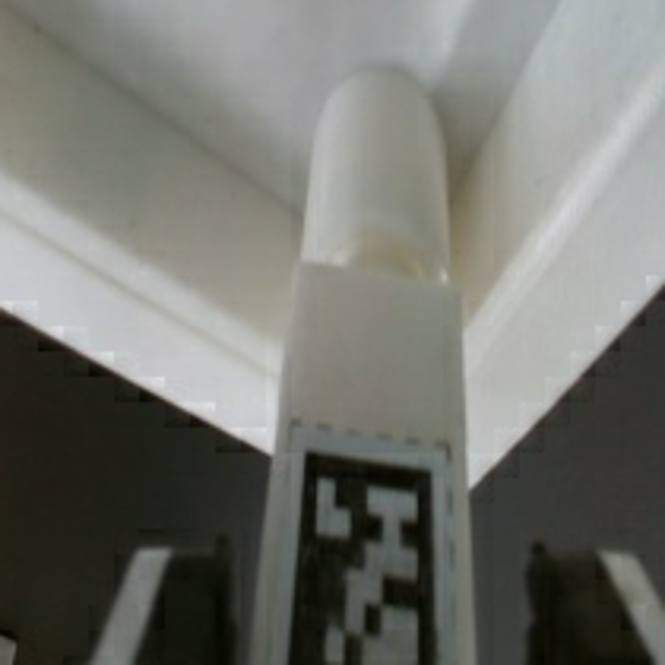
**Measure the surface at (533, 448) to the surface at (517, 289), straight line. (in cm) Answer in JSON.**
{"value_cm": 8.8}

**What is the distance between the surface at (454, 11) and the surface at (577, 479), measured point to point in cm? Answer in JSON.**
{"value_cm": 12.4}

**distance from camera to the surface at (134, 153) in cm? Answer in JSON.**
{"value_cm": 11.5}

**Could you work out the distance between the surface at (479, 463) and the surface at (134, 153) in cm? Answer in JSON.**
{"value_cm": 9.6}

